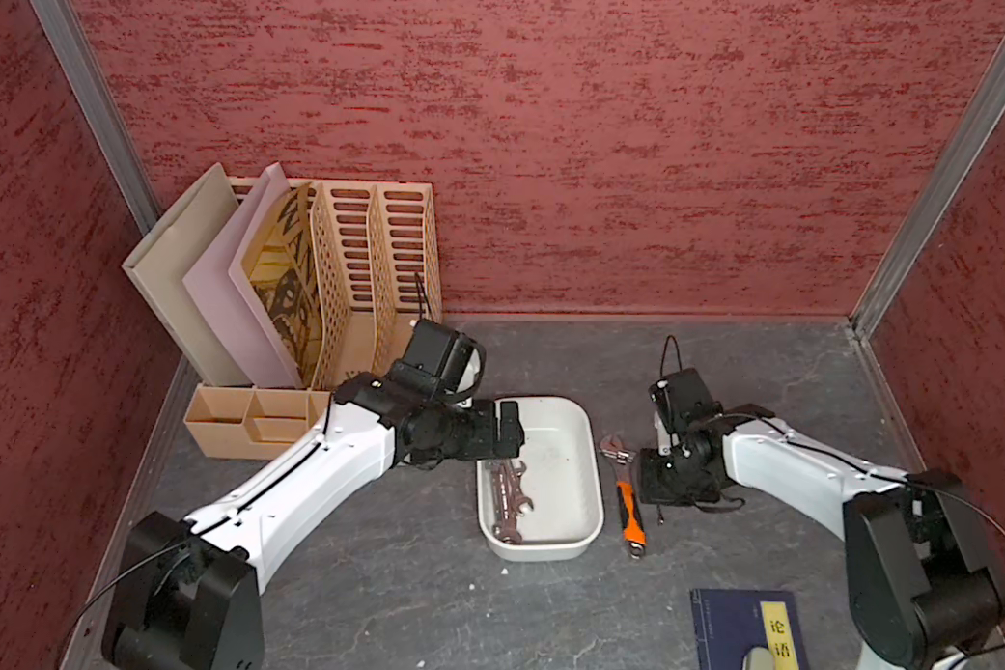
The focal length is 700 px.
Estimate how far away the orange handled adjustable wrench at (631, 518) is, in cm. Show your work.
Real size: about 10.6 cm
Endpoints: (623, 481), (639, 554)
Size in pixels = sqrt((639 - 623)^2 + (554 - 481)^2) = 75 px
Depth = focal length * real size / size in pixels = 700 * 10.6 / 75 = 98.9 cm
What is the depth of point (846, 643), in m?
0.881
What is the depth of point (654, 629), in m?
0.892
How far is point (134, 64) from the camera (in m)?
0.920
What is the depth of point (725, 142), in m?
1.001
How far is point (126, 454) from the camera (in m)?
1.039
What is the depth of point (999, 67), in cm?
89.9
